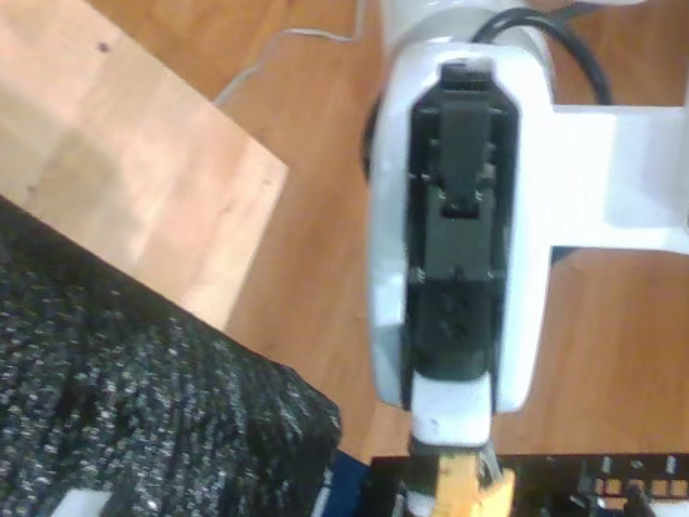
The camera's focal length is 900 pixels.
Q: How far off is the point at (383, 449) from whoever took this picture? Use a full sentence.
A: The point at (383, 449) has a depth from the camera of 1.865 m.
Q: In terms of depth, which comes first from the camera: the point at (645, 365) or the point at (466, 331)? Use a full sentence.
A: In the comparison between the point at (645, 365) and the point at (466, 331), the closer to the camera is the point at (466, 331).
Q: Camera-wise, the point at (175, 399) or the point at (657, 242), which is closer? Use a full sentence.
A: Between the point at (175, 399) and the point at (657, 242), the one more in the foreground is the point at (657, 242).
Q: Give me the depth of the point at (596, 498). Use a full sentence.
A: The photo places the point at (596, 498) at a depth of 0.562 m.
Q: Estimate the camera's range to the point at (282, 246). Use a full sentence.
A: From the lens, the point at (282, 246) is about 1.756 m away.
